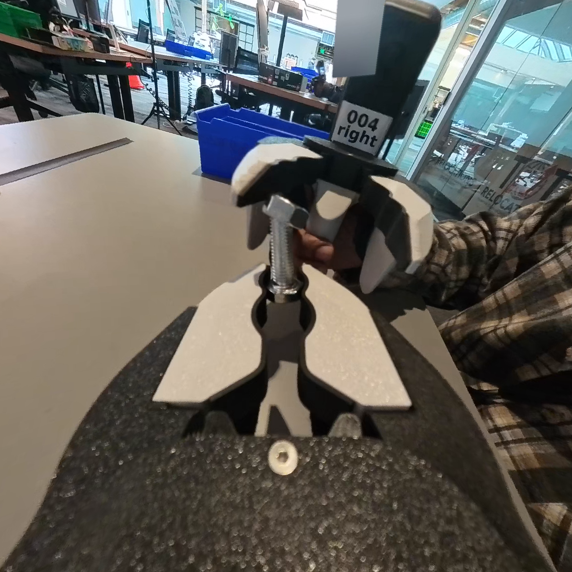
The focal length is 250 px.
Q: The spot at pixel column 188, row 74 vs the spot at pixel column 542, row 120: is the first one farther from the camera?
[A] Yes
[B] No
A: A
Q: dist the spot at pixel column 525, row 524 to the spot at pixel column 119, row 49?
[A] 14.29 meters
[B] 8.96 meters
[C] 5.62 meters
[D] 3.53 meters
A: D
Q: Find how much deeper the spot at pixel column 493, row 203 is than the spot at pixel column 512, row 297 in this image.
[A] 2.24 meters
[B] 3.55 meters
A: A
